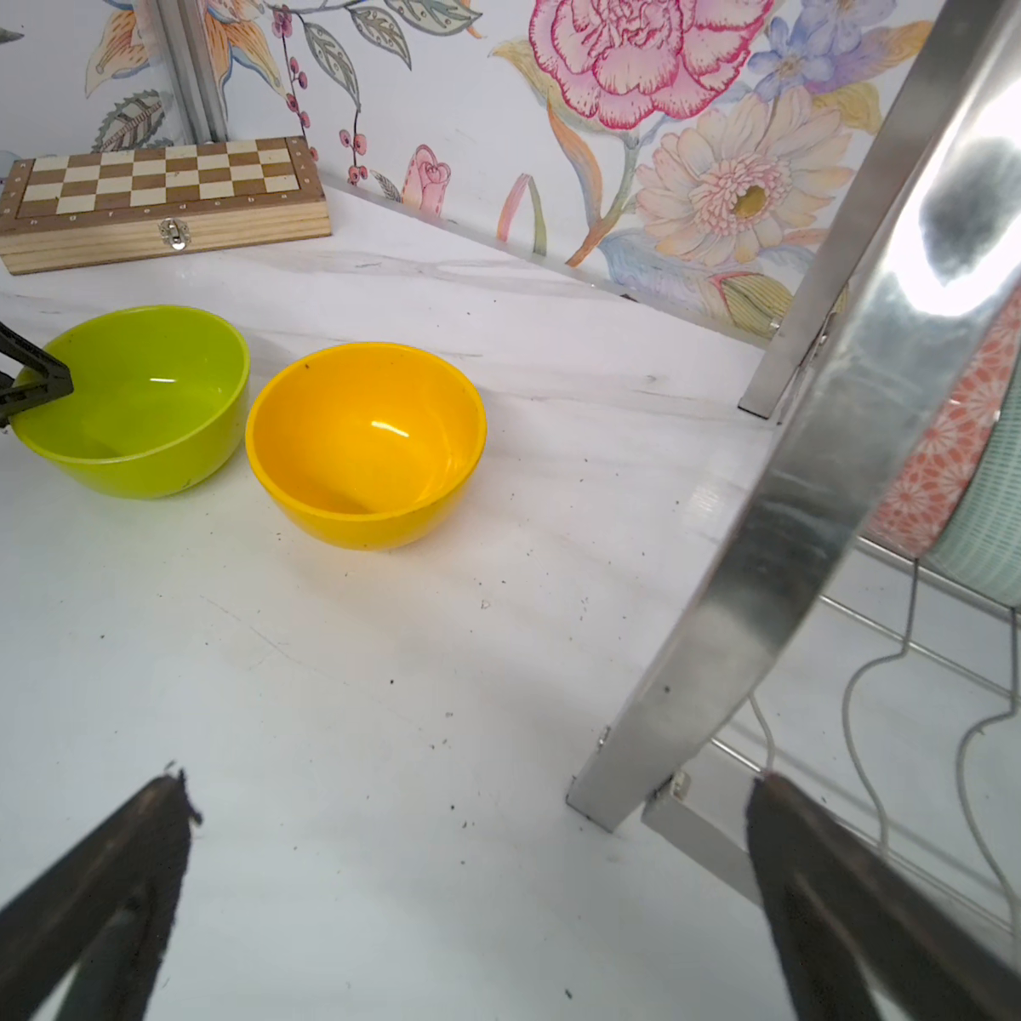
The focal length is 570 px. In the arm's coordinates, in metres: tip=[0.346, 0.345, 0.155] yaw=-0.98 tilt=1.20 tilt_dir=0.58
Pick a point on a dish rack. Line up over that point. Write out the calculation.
Dish rack: pixel (816, 494)
Going straight down, the gripper lands at: (440, 930)
Error right in the image ≈ 0.068 m
Error up in the image ≈ 0.045 m
Image right, in the arm's axes = (cos(yaw), sin(yaw)) = (cos(-0.98), sin(-0.98)) = (0.557, -0.830)
Image up, in the arm's axes = (-sin(yaw), cos(yaw)) = (0.830, 0.557)
Move = error right × image right + error up × image up = 0.068 × (0.557, -0.830) + 0.045 × (0.830, 0.557) = (0.075, -0.031) m
New position = tip + move = (0.346, 0.345) + (0.075, -0.031) = (0.421, 0.314) m
Distance to move = √(0.075² + (-0.031)²) = 0.081 m
Lined up to begin with (within 0.02 m)? 0.081 ≥ 0.02, so no
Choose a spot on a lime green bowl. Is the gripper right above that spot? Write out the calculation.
Lime green bowl: pixel (144, 398)
Going straight down, the gripper lands at: (440, 930)
Error right in the image ≈ -0.179 m
Error up in the image ≈ 0.236 m
Image right, in the arm's axes = (cos(yaw), sin(yaw)) = (cos(-0.98), sin(-0.98)) = (0.557, -0.830)
Image up, in the arm's axes = (-sin(yaw), cos(yaw)) = (0.830, 0.557)
Move = error right × image right + error up × image up = -0.179 × (0.557, -0.830) + 0.236 × (0.830, 0.557) = (0.096, 0.280) m
New position = tip + move = (0.346, 0.345) + (0.096, 0.280) = (0.442, 0.625) m
Distance to move = √(0.096² + 0.280²) = 0.296 m
Lined up (within 0.02 m)? 0.296 ≥ 0.02, so no
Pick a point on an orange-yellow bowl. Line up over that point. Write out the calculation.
Orange-yellow bowl: pixel (365, 443)
Going straight down, the gripper lands at: (440, 930)
Error right in the image ≈ -0.045 m
Error up in the image ≈ 0.201 m
Image right, in the arm's axes = (cos(yaw), sin(yaw)) = (cos(-0.98), sin(-0.98)) = (0.557, -0.830)
Image up, in the arm's axes = (-sin(yaw), cos(yaw)) = (0.830, 0.557)
Move = error right × image right + error up × image up = -0.045 × (0.557, -0.830) + 0.201 × (0.830, 0.557) = (0.142, 0.149) m
New position = tip + move = (0.346, 0.345) + (0.142, 0.149) = (0.488, 0.494) m
Distance to move = √(0.142² + 0.149²) = 0.206 m
Lined up to begin with (within 0.02 m)? 0.206 ≥ 0.02, so no
